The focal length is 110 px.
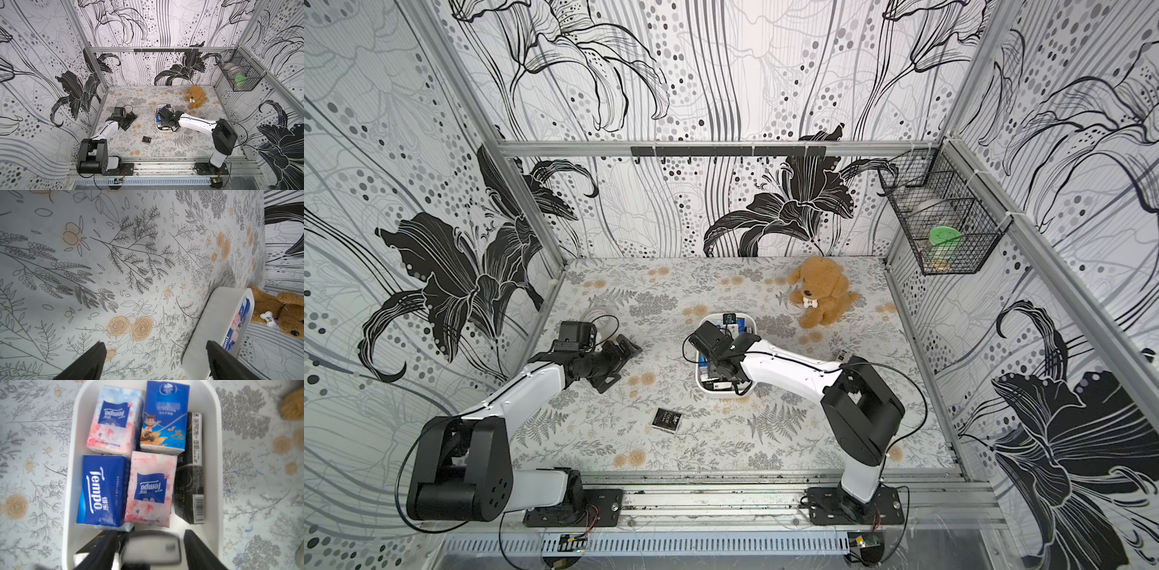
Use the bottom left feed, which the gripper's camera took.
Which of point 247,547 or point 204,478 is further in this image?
point 247,547

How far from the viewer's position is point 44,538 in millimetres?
174

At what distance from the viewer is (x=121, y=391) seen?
0.412 feet

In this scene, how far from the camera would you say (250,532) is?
6.65 inches

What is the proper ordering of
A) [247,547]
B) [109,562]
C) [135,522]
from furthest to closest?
[247,547] → [135,522] → [109,562]

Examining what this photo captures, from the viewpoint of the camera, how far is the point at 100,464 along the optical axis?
4.62 inches

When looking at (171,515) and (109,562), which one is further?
(171,515)

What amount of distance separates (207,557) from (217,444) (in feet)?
0.320

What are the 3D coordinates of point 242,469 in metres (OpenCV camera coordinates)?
(0.153, -0.010, 0.176)

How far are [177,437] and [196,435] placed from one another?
0.030m

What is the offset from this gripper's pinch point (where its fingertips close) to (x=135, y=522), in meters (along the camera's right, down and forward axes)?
(-0.017, -0.003, 0.019)

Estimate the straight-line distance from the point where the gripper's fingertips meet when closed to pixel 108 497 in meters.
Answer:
0.057

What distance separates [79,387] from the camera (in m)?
0.190

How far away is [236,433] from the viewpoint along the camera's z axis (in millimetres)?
180

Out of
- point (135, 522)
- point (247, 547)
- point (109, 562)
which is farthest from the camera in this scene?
point (247, 547)

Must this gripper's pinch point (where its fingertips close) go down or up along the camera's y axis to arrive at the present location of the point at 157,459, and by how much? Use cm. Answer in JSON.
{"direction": "up", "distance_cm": 6.7}

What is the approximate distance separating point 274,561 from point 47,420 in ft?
1.420

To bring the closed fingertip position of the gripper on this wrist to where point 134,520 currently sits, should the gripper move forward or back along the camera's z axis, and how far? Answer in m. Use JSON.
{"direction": "forward", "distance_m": 0.019}

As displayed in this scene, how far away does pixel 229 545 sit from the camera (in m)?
0.168

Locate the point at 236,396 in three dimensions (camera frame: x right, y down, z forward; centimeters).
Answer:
(14.8, -12.7, 18.4)

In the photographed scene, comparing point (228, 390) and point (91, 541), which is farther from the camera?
point (228, 390)

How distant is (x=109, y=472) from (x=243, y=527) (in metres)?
0.217

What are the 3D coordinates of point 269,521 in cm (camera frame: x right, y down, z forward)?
(19.1, 6.9, 16.9)

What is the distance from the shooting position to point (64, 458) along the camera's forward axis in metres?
0.182

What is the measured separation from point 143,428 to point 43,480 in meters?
0.191

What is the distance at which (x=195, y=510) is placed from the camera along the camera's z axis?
0.402ft

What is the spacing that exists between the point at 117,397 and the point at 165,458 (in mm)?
88
